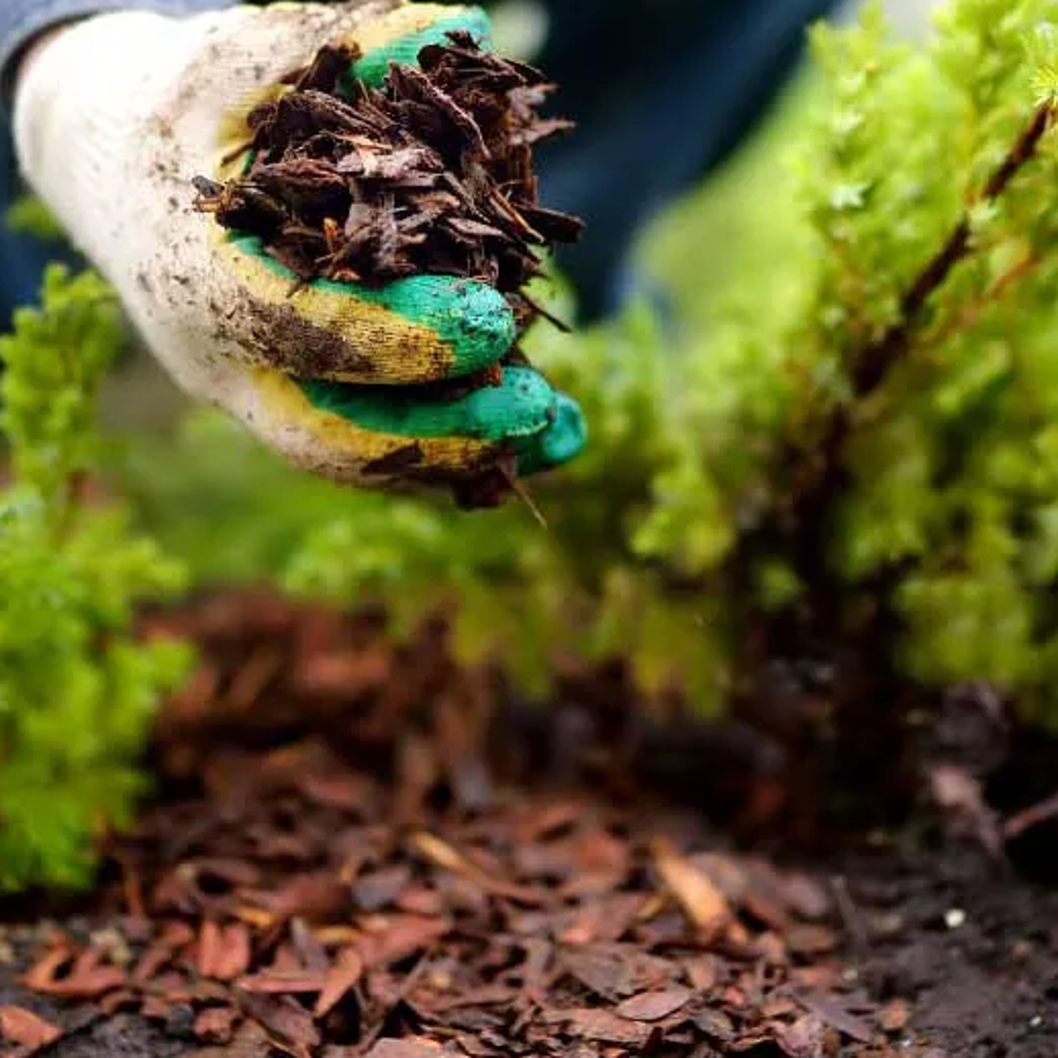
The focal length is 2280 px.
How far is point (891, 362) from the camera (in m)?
0.655
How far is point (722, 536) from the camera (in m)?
0.711
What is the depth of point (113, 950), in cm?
63.9
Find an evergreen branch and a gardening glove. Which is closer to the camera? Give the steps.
Evergreen branch: at (899, 340), depth ≈ 64.5 cm
Gardening glove: at (223, 282), depth ≈ 55.0 cm
Depths: 55.0 < 64.5
Closer to the camera: gardening glove
